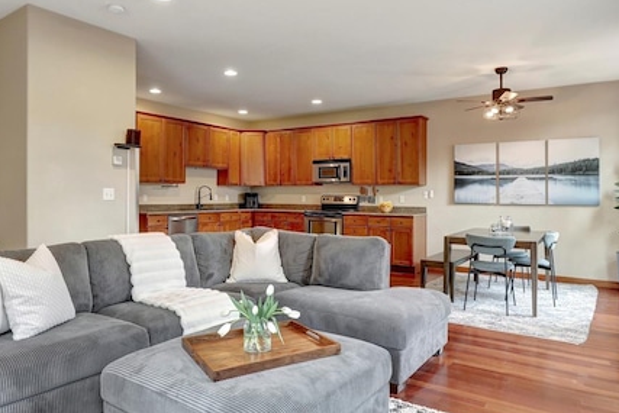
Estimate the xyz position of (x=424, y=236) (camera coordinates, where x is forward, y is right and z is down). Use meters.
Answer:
(7.23, 1.74, 0.45)

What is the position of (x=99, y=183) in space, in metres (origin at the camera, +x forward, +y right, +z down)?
(4.02, -1.88, -0.21)

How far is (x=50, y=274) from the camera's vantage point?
8.33 ft

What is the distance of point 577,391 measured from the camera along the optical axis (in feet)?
9.74

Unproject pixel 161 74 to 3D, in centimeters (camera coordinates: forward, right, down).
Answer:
(546, -182, -162)

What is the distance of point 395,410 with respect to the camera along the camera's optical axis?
2.63 metres

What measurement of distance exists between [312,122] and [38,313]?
21.4ft

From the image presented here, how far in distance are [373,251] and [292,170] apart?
4915mm

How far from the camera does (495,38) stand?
4.27 metres

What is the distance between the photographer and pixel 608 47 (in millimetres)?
4598

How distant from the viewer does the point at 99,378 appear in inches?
92.8

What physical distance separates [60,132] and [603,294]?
6123mm

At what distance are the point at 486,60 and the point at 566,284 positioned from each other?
325 centimetres

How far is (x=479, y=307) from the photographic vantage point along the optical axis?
492 cm

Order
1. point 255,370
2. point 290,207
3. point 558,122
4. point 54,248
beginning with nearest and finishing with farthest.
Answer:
point 255,370, point 54,248, point 558,122, point 290,207

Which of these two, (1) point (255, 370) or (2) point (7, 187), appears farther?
(2) point (7, 187)

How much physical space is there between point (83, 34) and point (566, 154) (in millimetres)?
5970

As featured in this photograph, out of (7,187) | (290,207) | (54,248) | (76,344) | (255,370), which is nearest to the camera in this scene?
(255,370)

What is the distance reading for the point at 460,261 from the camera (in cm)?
501

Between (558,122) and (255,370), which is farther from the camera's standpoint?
(558,122)

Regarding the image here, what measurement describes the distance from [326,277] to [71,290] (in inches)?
73.7

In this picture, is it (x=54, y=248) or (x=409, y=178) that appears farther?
(x=409, y=178)

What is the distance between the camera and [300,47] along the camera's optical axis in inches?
177
